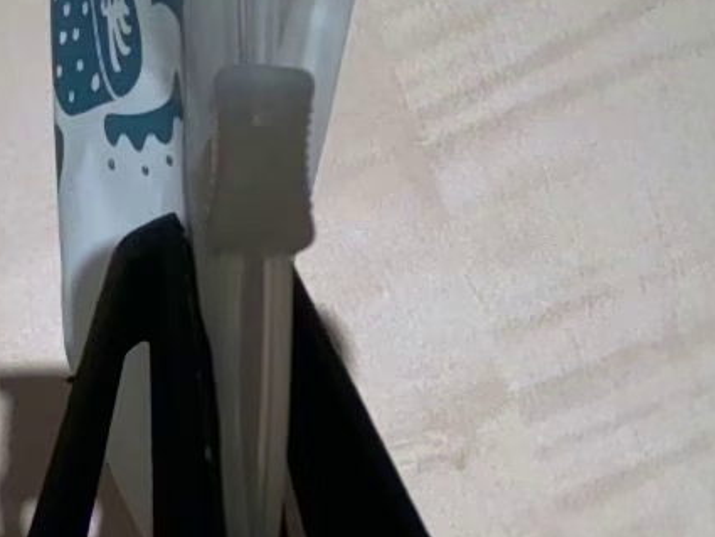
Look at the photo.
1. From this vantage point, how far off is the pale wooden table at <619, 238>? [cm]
Around 22.8 cm
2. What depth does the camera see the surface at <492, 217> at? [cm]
Around 22.4 cm
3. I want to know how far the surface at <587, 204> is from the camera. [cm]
Around 22.7 cm
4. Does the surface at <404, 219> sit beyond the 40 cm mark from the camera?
No
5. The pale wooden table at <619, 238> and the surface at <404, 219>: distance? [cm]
Around 4.2 cm
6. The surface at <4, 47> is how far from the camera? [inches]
Around 8.4 in
